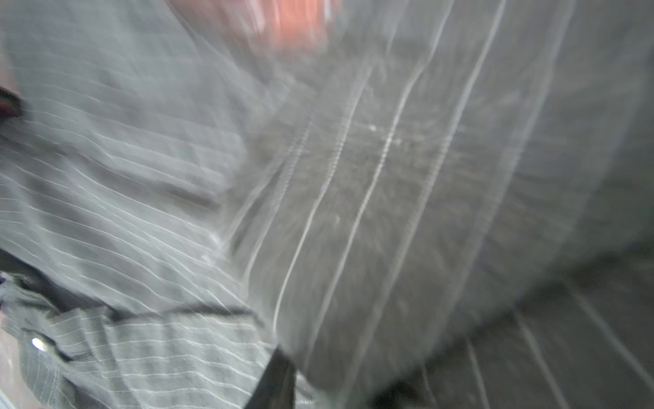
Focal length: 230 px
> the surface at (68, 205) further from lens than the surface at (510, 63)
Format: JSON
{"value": true}
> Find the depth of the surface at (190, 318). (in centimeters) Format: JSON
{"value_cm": 14.9}
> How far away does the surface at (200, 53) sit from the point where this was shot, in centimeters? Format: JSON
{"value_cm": 13.9}
